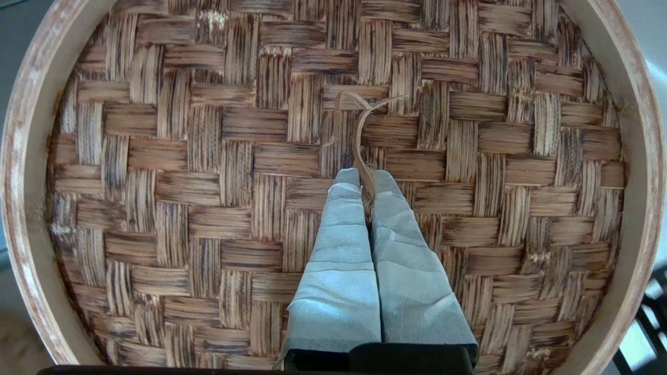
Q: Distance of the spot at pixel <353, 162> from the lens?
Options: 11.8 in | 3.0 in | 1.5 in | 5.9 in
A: 5.9 in
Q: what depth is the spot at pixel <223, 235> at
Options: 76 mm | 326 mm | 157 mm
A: 157 mm
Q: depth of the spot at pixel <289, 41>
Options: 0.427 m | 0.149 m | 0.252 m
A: 0.149 m
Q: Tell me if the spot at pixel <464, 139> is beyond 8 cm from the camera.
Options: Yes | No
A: Yes
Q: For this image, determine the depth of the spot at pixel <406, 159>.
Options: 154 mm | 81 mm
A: 154 mm
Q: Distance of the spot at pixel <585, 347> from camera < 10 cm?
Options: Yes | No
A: No
